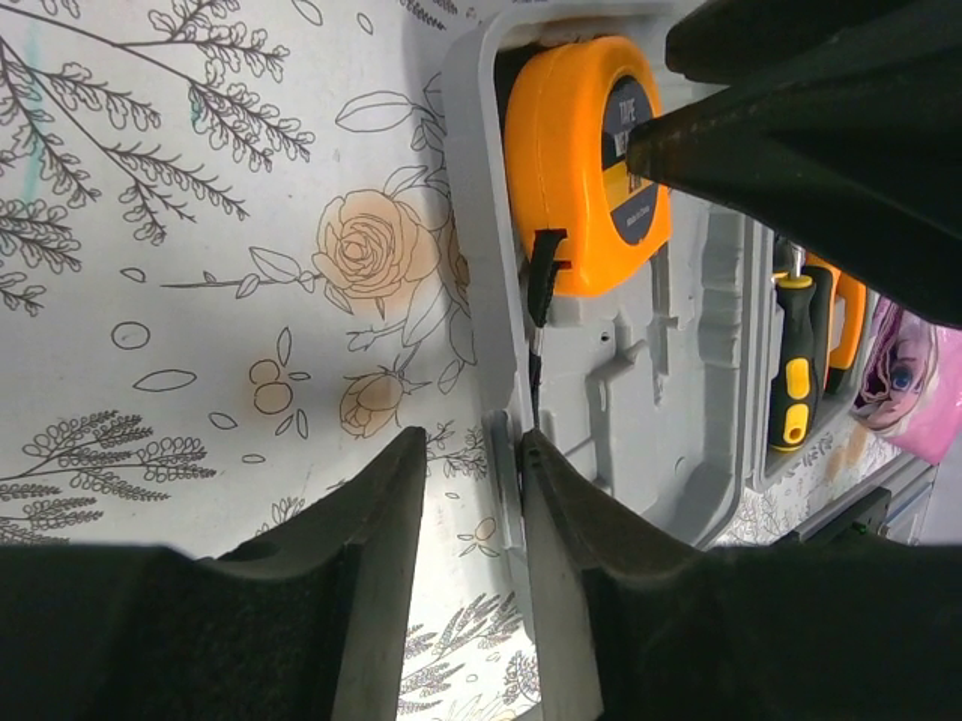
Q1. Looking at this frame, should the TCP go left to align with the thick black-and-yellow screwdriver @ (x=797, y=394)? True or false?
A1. False

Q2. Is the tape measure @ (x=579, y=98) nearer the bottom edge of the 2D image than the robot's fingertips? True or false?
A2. False.

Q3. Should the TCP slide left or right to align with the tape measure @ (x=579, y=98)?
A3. right

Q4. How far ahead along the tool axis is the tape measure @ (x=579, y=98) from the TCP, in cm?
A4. Roughly 4.3 cm ahead of the tips.

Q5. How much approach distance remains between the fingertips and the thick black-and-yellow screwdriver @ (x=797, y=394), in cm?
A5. 7.7 cm in the pointing direction.

